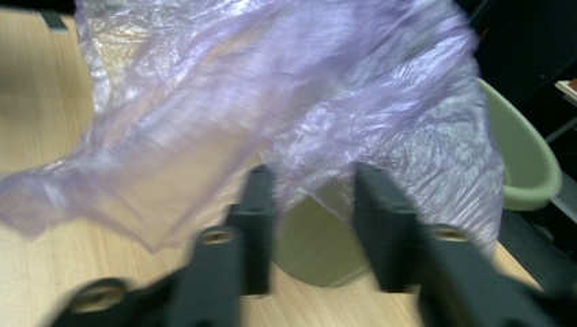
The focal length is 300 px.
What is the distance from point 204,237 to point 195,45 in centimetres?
11.7

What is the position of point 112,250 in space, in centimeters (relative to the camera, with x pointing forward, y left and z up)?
(24.7, 14.7, -7.2)

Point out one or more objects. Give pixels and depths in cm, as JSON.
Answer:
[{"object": "bag", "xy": [272, 82], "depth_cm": 14.2}, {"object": "bin", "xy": [523, 157], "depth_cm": 23.3}]

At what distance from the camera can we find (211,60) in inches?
5.79

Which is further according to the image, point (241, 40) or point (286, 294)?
point (286, 294)

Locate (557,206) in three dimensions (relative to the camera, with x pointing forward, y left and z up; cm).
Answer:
(154.0, -141.9, -22.0)

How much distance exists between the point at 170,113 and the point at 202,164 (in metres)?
0.027

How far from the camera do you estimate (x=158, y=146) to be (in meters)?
0.133

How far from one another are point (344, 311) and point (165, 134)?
0.249 metres

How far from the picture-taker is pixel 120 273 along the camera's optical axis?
0.238 m

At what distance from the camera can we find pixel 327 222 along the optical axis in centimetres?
21.9

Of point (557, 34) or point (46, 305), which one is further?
point (557, 34)

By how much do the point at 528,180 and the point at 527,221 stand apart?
206.6cm

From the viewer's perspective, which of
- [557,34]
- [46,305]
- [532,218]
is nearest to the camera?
[46,305]

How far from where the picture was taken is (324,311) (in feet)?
0.925

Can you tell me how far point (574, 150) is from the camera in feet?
5.066

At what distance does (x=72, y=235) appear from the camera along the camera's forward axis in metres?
0.243

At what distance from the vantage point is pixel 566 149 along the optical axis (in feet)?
5.076
